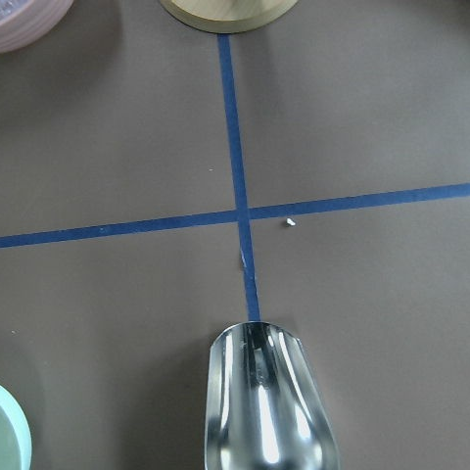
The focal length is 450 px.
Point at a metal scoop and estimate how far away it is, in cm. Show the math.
Pixel: (269, 401)
Endpoints: (207, 395), (318, 395)
Size in pixels = 318 - 207 = 111 px
Real size ~ 8.5 cm
Depth = focal length * real size / size in pixels = 450 * 8.5 / 111 = 34.5 cm
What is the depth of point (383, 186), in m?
0.37
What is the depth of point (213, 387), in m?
0.35
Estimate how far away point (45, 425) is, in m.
0.40
